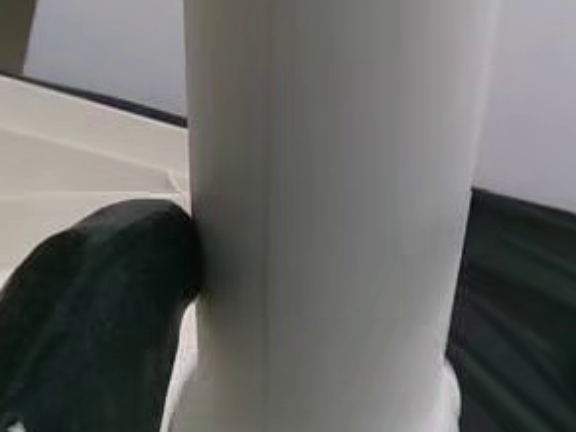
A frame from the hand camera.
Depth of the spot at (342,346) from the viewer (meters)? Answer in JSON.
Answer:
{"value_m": 0.094}
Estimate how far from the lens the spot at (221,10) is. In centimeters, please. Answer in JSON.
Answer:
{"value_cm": 8.1}
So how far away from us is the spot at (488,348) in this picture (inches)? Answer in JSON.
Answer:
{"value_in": 12.9}
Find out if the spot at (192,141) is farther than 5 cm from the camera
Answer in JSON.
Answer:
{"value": true}
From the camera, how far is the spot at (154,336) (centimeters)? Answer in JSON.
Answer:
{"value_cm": 8.5}
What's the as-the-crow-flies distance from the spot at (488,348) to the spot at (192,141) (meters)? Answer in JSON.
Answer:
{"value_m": 0.259}
